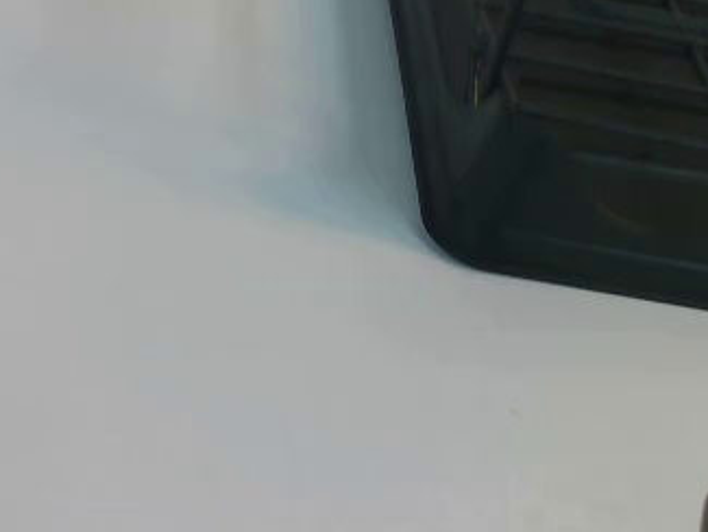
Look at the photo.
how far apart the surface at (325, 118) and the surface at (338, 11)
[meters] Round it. 0.07 m.
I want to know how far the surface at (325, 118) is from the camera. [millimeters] 403 mm.
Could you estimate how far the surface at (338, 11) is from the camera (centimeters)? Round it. 46 cm.
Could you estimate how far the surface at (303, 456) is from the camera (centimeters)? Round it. 29 cm.
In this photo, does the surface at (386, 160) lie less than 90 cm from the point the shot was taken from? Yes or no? Yes.
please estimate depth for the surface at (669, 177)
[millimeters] 346 mm.
